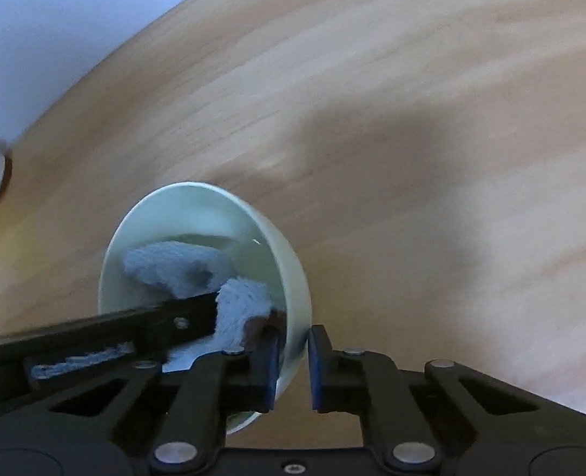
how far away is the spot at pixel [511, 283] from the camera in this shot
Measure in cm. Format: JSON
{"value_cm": 16.1}
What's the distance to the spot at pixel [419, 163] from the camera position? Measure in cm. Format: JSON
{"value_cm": 19.2}
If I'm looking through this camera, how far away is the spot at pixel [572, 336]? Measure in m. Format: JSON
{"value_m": 0.143}
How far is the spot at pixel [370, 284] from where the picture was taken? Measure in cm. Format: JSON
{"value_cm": 19.0}
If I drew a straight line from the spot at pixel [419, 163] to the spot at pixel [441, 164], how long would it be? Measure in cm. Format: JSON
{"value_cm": 1.1}
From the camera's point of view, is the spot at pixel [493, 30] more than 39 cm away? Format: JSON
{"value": false}
